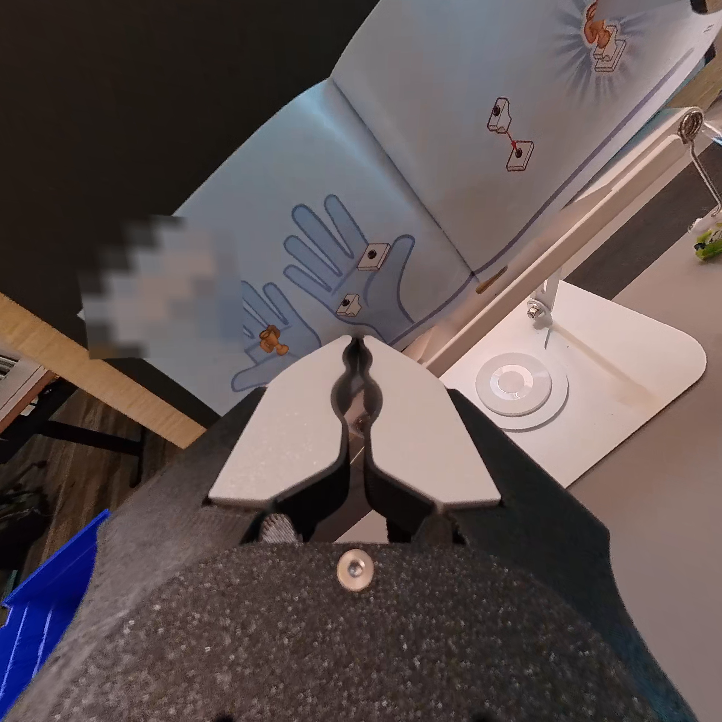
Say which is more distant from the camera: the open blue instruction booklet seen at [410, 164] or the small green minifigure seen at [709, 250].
The small green minifigure is further.
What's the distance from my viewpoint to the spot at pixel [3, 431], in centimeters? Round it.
140 cm, roughly.
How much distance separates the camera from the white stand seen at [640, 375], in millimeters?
The depth is 235 mm.
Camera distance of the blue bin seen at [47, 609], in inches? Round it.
The depth is 16 in.
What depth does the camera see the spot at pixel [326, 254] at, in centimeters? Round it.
Depth: 12 cm.
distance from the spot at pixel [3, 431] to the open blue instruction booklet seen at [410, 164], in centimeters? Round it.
It's about 215 cm.
